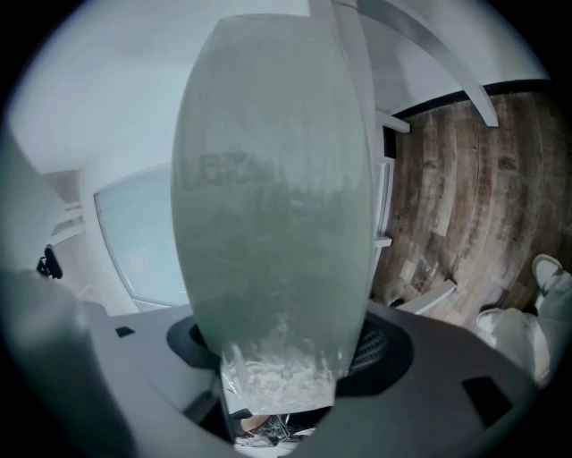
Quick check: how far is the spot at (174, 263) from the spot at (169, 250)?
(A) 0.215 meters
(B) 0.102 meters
B
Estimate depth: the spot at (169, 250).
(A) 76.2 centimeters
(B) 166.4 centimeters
A
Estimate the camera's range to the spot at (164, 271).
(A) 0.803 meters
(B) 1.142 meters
A
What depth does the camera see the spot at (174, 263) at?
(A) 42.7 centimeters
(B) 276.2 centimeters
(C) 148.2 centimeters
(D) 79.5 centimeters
D
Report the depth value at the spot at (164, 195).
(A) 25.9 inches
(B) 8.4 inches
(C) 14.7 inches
A
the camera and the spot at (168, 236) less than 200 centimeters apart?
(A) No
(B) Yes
B
